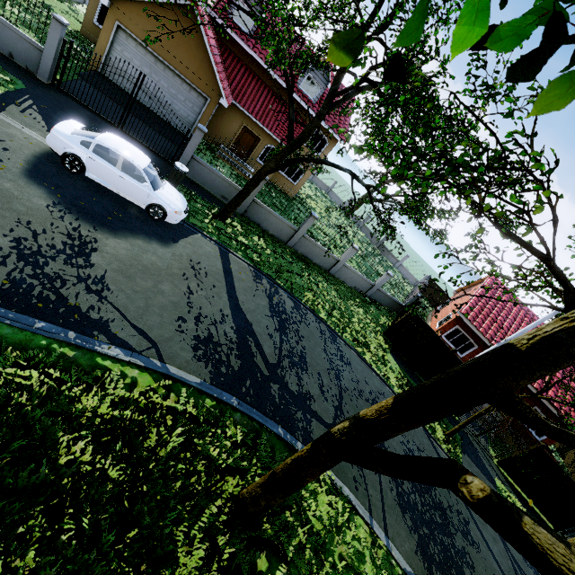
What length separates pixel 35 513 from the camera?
402 centimetres

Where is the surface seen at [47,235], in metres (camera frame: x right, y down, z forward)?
(-6.03, -1.30, 7.21)

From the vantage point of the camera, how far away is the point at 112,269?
25.8ft

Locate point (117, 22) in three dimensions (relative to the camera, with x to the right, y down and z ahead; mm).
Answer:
(-8342, -13007, 14086)

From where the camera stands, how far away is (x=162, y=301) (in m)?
8.23

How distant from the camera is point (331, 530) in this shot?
6.88 m

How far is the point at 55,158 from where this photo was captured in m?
9.35

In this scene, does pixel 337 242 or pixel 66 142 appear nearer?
pixel 66 142

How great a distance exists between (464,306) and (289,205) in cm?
1551

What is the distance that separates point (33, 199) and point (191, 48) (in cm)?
1260

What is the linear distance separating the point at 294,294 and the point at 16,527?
11.4m

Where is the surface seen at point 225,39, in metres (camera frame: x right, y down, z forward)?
(-4.22, -16.72, 19.42)

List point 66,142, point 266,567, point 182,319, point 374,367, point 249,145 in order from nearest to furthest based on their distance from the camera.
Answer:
point 266,567
point 182,319
point 66,142
point 374,367
point 249,145

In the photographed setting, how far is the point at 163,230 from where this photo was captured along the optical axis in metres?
10.6

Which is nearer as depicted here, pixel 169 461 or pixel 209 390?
pixel 169 461

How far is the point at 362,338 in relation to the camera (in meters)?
15.8

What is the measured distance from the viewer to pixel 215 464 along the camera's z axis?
619 cm

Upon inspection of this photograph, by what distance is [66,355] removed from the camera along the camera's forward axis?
18.8 feet

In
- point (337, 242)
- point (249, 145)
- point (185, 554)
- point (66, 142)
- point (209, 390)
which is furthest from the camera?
point (337, 242)

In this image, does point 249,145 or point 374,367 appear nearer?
point 374,367

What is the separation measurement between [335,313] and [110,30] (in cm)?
1823

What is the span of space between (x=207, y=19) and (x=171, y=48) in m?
3.52

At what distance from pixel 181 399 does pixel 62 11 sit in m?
27.7
